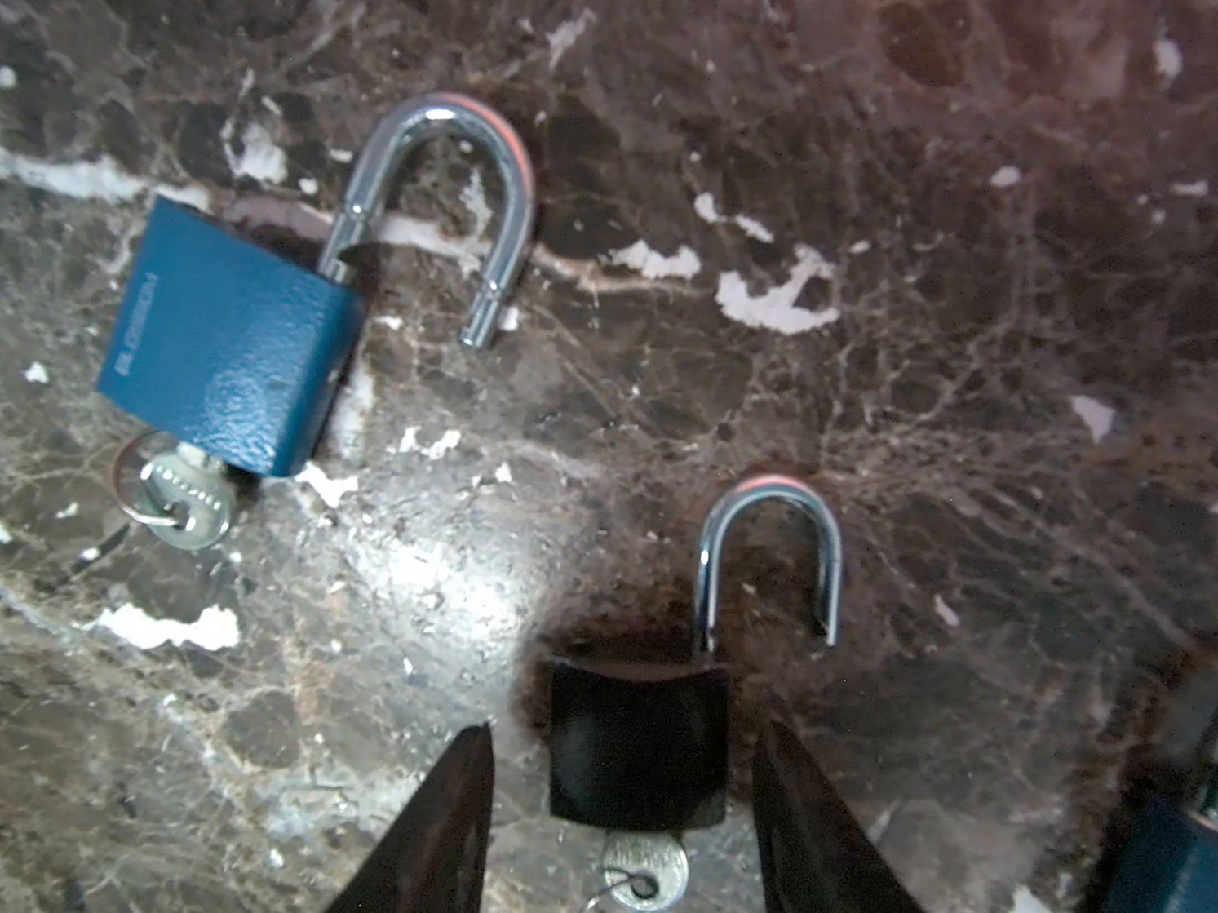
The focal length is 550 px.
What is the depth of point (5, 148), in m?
0.108
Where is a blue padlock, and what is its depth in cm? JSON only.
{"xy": [228, 340], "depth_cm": 9.4}
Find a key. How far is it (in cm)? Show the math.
Pixel: (642, 870)
Edge pixels: (602, 871), (688, 874)
Size in the image = √((688 − 602)² + (874 − 871)²) = 86 px
Real size ≈ 1.6 cm
Distance = focal length × real size / size in the image = 550 × 1.6 / 86 = 10.2 cm
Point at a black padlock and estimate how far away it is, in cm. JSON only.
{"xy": [638, 773], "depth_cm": 9.3}
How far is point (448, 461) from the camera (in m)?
0.105
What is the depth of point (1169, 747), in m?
0.098
